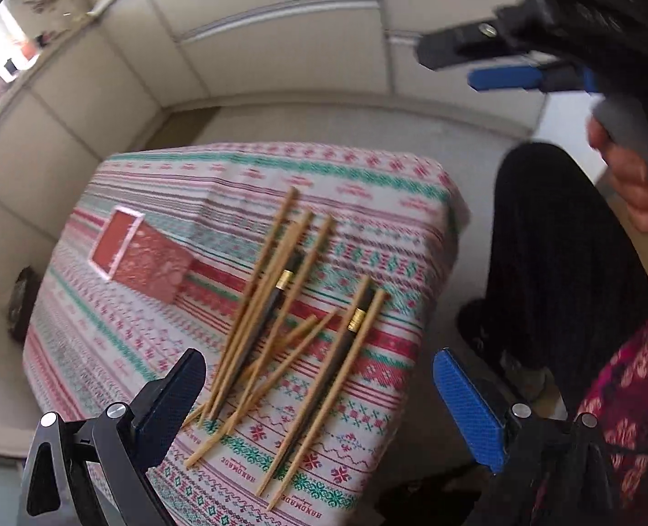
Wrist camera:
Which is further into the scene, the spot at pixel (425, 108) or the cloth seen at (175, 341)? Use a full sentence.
Between the spot at pixel (425, 108) and the cloth seen at (175, 341), the more distant from the lens is the spot at pixel (425, 108).

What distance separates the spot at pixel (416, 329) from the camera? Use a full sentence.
In this image, the depth of the spot at pixel (416, 329) is roughly 23.5 centimetres.

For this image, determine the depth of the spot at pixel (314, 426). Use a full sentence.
The spot at pixel (314, 426) is at a depth of 21.3 centimetres.

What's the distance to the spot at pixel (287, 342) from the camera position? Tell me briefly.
The depth of the spot at pixel (287, 342) is 25.2 centimetres.

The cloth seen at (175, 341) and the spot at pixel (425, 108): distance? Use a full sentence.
The 3D distance between the cloth seen at (175, 341) and the spot at pixel (425, 108) comes to 85.1 centimetres.

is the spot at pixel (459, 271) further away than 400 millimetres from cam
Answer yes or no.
Yes.

